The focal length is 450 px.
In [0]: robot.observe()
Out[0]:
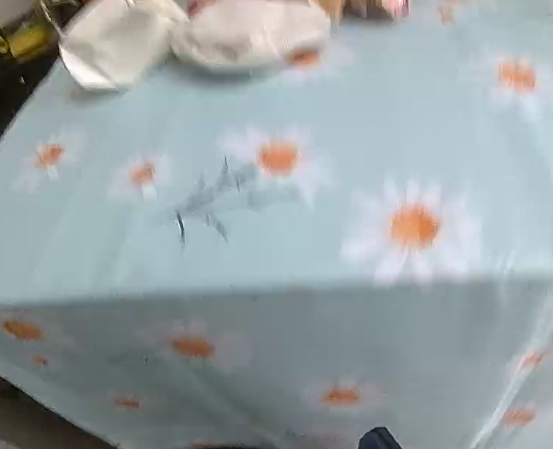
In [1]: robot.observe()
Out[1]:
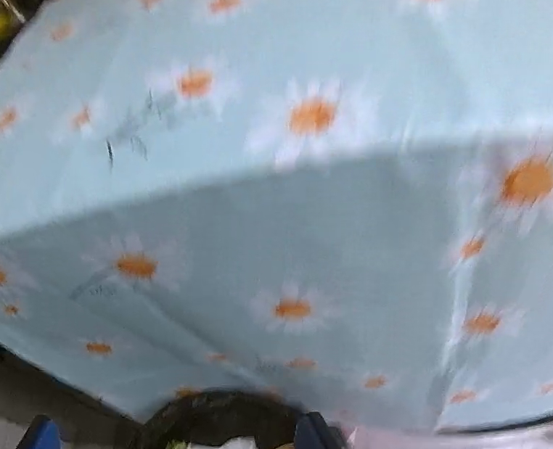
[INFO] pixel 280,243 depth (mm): 216
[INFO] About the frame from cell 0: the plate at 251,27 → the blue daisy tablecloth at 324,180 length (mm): 118
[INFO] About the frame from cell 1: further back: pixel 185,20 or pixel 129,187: pixel 185,20
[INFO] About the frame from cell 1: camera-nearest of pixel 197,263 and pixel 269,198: pixel 269,198
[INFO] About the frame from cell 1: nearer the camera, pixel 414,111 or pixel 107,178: pixel 414,111
